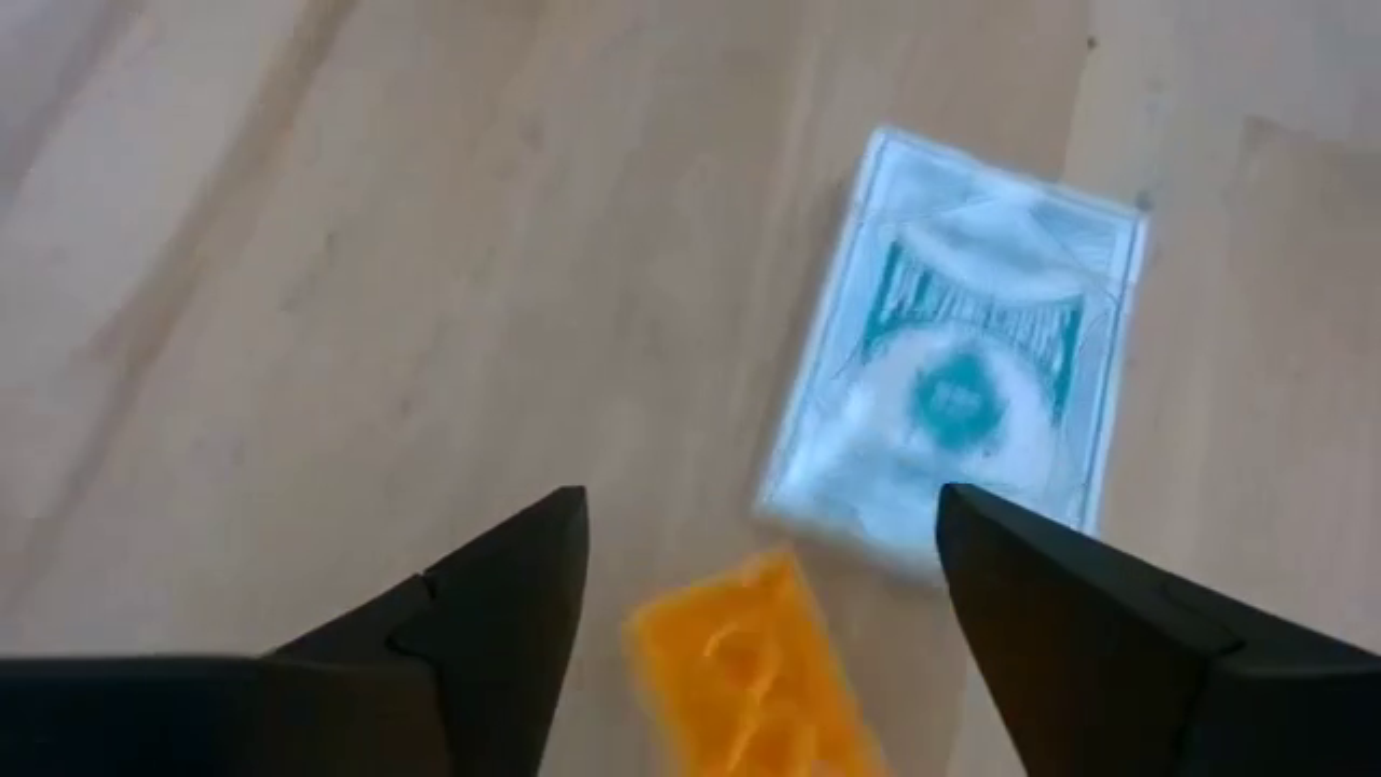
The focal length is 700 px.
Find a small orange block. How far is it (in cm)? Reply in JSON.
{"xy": [760, 670], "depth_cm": 12.0}
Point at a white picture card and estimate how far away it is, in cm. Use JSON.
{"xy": [963, 389], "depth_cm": 14.0}
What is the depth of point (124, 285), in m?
0.153
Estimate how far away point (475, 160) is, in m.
0.168
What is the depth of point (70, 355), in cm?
14.9
